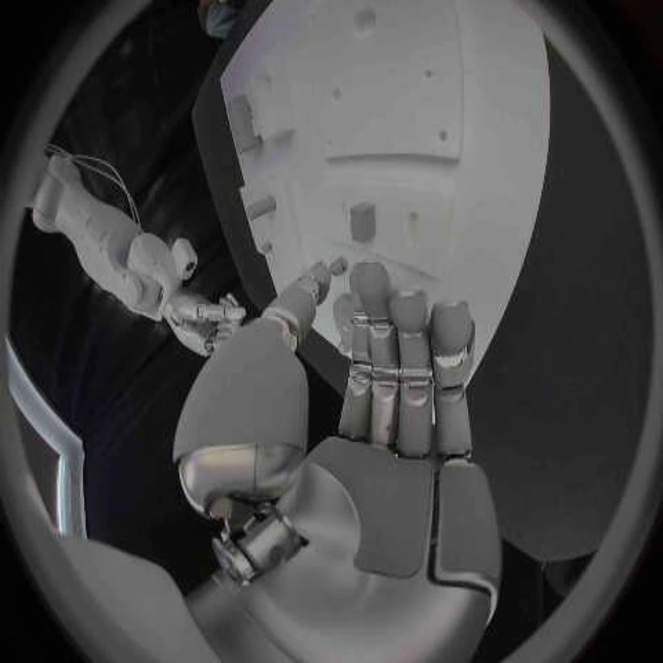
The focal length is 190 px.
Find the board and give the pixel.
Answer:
[415, 112]

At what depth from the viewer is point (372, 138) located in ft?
0.33

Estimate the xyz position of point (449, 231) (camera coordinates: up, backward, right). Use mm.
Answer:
(53, -103, 75)

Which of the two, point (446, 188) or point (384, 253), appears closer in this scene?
point (446, 188)

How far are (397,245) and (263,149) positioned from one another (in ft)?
0.68

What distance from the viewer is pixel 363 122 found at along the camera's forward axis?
97 millimetres

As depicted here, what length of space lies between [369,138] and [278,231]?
6.94 inches

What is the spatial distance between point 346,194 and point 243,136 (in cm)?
15.4

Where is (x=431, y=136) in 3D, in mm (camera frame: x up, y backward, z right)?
(89, -76, 55)

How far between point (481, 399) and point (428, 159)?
186 mm

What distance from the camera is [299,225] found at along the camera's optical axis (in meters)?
0.22

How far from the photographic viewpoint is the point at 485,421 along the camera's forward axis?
166 millimetres

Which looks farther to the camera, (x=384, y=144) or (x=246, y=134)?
(x=246, y=134)

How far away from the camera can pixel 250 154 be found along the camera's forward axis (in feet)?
0.71

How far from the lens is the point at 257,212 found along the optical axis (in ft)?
0.66

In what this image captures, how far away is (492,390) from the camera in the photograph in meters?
0.14

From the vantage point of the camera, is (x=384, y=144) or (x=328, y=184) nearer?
(x=384, y=144)

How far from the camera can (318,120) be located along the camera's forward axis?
123 millimetres
